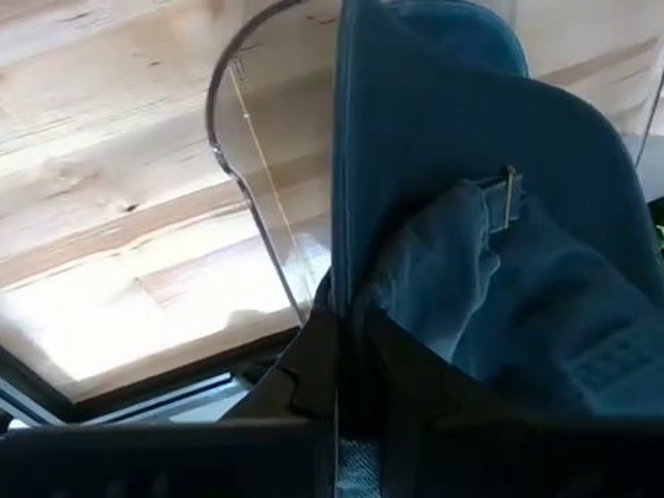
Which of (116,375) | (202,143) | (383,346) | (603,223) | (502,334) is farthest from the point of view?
(116,375)

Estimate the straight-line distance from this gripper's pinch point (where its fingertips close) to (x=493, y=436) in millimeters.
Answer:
68

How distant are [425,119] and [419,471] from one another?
14.1cm

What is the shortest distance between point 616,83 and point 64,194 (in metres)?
0.330

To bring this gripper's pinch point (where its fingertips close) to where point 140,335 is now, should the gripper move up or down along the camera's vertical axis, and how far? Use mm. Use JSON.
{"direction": "down", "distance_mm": 42}

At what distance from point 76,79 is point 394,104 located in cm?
14.1

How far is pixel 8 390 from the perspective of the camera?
28.4 centimetres

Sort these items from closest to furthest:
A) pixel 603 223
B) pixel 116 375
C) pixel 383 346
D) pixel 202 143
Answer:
pixel 383 346 → pixel 603 223 → pixel 202 143 → pixel 116 375

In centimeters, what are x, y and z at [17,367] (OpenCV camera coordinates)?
(-21.2, 7.9, 28.8)

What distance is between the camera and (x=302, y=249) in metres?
0.299

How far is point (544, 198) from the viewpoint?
0.614 ft

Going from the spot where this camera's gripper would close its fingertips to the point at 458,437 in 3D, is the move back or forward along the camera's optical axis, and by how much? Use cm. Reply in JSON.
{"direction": "back", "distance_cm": 5.9}

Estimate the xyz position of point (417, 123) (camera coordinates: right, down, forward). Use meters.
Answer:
(0.032, -0.048, 0.172)

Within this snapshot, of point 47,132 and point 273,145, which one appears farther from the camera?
point 273,145

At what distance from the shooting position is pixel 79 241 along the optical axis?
9.65 inches

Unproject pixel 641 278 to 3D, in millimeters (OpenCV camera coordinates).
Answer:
(126, 12, 188)

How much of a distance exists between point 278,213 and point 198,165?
2.29 inches

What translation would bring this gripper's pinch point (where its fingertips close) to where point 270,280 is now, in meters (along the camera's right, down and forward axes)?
(-0.048, 0.003, 0.199)

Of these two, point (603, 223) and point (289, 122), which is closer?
point (603, 223)

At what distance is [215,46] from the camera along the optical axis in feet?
0.663

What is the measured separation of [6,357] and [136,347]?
80 millimetres

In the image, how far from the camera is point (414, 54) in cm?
17.9

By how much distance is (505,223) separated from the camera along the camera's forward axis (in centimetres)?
17.1

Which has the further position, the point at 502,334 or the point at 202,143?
the point at 202,143

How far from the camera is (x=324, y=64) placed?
22.3cm

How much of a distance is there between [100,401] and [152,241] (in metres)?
0.157

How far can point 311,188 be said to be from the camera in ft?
0.884
